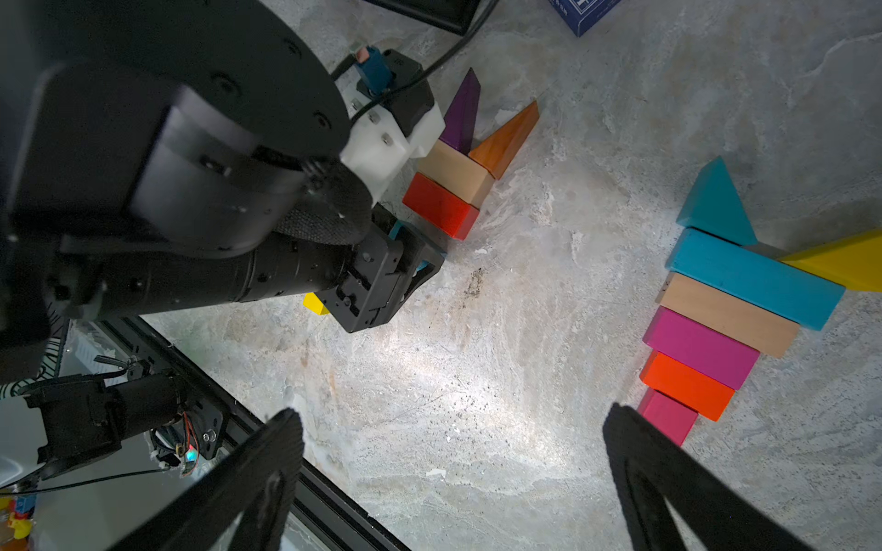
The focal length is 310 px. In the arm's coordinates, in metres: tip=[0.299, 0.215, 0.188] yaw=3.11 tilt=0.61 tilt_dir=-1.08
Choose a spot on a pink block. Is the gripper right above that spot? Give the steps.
Pink block: at (715, 354)
Spot straight below the gripper: (519, 347)
Gap right in the image ≈ 0.132 m
Gap up in the image ≈ 0.006 m (measured in the arm's xy plane; from this camera angle, the point appears below the landing spot)
Image right, in the arm's axes = (cos(yaw), sin(yaw)) = (cos(3.11), sin(3.11)) = (-1.000, 0.032)
Image up, in the arm's axes = (-sin(yaw), cos(yaw)) = (-0.032, -1.000)
Move = gap right · image right + gap up · image up = 0.132 · (-1.000, 0.032) + 0.006 · (-0.032, -1.000) = (-0.132, -0.002) m
Goal = tip + move = (0.299, 0.215) + (-0.132, -0.002) = (0.167, 0.213) m
Length of the move = √((-0.132)² + (-0.002)²) = 0.132 m
Lined up (within 0.02 m)? 0.132 ≥ 0.02, so no
